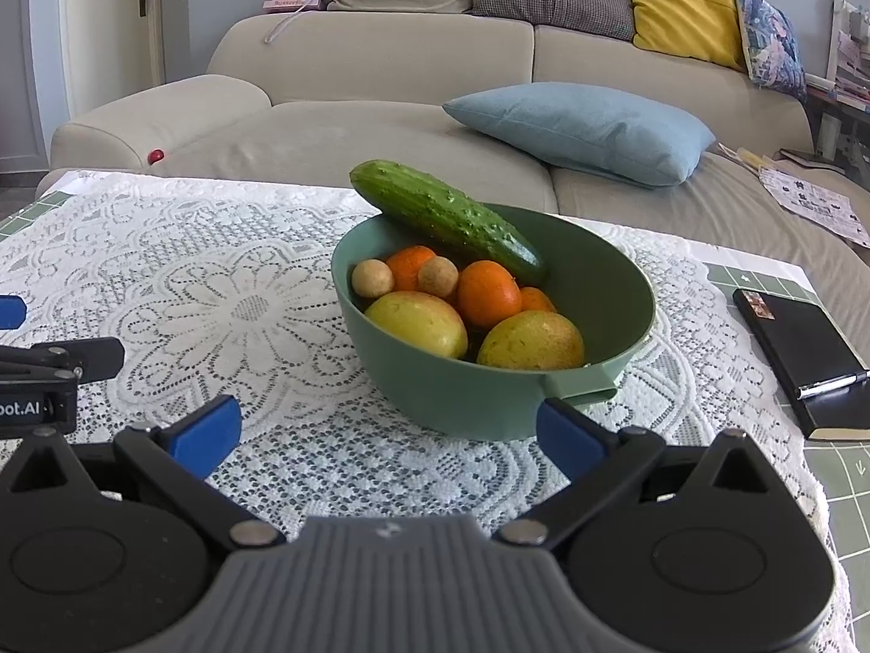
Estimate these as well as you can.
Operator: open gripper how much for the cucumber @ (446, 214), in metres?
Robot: Roughly 0.040m
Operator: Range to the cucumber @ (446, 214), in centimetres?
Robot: Roughly 30.5cm
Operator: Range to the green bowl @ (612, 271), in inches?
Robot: Roughly 11.4in
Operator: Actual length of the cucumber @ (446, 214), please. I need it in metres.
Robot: Roughly 0.155m
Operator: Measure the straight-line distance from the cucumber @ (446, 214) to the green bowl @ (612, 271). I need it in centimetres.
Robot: Roughly 12.1cm
